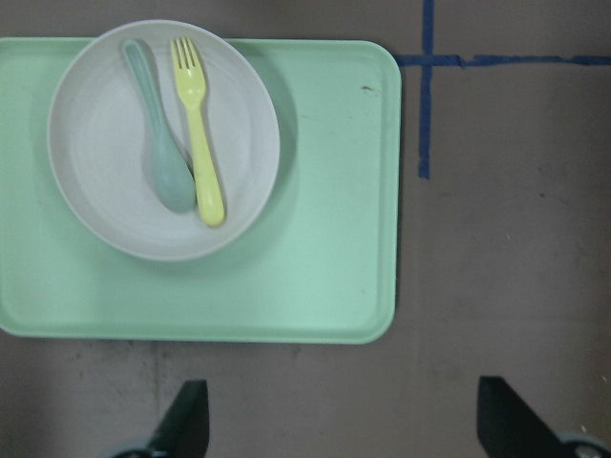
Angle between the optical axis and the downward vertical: 5 deg
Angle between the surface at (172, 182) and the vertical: 86 deg
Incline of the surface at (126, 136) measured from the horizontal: 1 deg
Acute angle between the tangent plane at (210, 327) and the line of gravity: 89 deg
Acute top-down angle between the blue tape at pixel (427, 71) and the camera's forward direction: 1 deg
